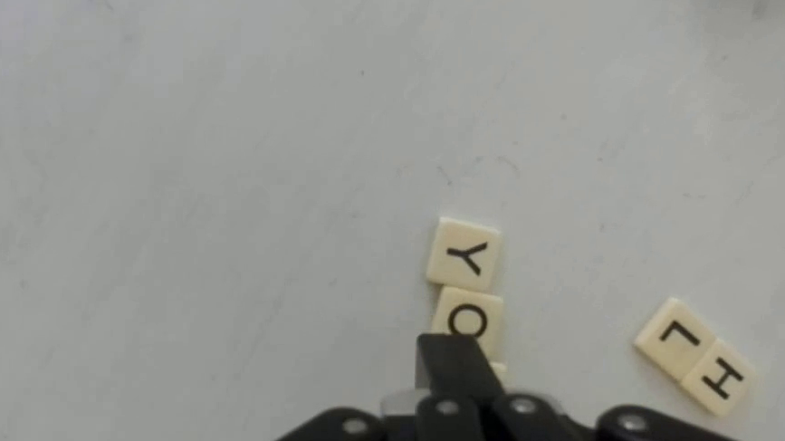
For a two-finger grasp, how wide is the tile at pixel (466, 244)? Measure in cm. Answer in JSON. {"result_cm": 1.9}
